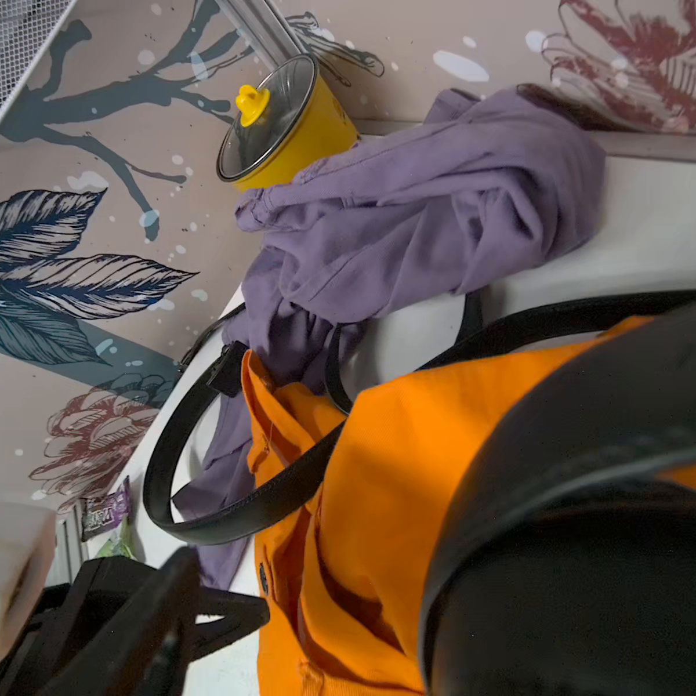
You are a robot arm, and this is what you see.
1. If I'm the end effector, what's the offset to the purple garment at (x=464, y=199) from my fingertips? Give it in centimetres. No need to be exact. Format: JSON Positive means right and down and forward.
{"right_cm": 9, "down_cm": -5, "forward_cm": 24}
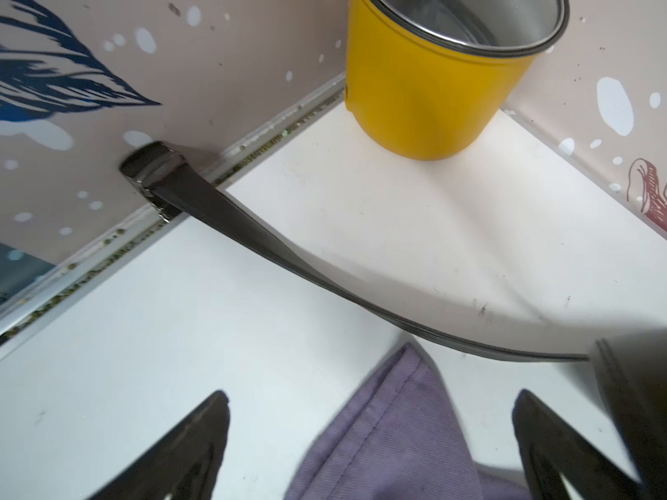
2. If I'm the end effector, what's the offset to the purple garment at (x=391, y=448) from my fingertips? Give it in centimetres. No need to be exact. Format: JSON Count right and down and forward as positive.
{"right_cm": 1, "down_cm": 10, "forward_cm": 4}
